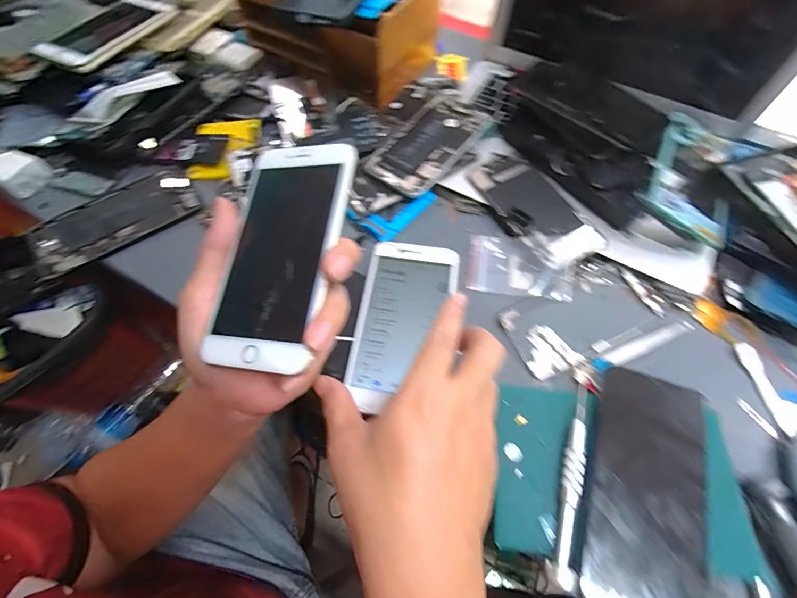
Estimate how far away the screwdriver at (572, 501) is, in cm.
24.8
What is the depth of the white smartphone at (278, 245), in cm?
23.4
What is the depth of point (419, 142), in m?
0.405
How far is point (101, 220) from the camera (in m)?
0.369
